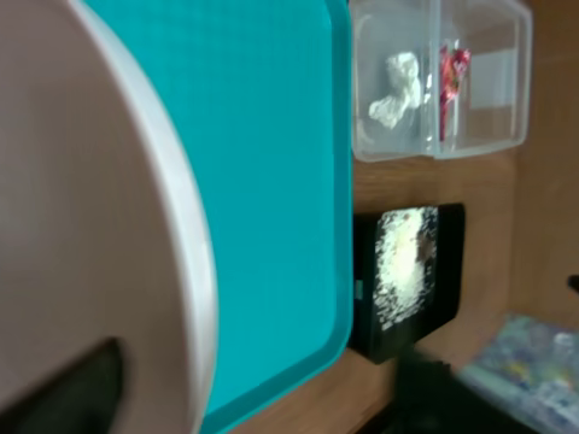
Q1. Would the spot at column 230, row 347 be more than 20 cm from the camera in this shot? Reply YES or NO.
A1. YES

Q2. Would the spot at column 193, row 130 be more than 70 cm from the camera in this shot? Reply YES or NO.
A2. NO

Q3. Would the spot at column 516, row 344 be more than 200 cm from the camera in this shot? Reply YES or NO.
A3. NO

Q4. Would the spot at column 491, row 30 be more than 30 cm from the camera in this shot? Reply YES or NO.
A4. YES

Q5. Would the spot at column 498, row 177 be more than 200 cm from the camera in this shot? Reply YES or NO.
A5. NO

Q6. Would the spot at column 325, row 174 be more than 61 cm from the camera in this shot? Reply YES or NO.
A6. NO

